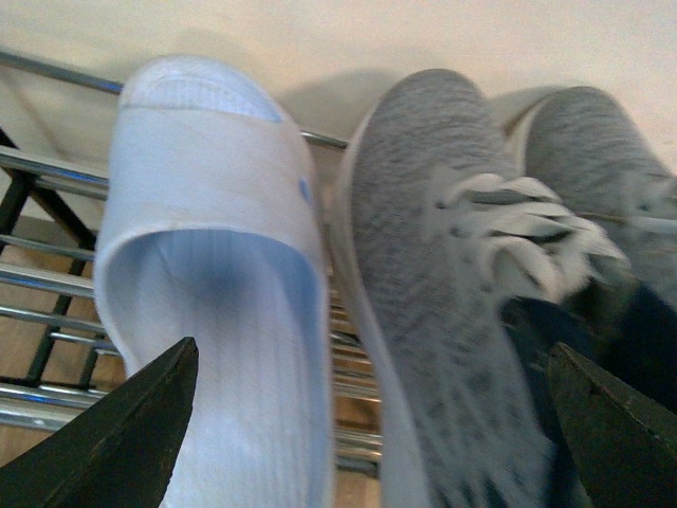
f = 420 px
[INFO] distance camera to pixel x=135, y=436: 2.9 inches.
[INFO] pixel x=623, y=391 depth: 3.2 inches.
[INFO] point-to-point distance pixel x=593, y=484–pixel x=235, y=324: 5.0 inches.
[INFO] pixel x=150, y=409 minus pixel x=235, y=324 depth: -3.6 inches.
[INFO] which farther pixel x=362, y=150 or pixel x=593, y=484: Pixel x=362, y=150.
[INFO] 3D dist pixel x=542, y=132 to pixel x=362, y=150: 4.6 inches.
